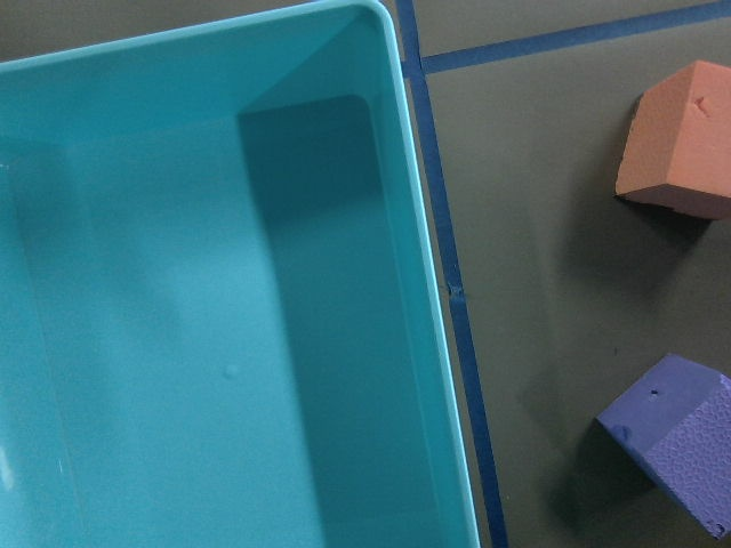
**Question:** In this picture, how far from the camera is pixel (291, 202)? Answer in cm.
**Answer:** 32.0 cm.

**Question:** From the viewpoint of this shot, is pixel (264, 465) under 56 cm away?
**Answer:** Yes.

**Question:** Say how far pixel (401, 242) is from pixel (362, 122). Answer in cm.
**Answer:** 8.0 cm.

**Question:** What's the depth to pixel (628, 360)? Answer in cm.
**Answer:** 32.3 cm.

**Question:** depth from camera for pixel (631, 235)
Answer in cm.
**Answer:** 31.9 cm.

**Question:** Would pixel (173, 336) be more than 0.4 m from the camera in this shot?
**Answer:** No.

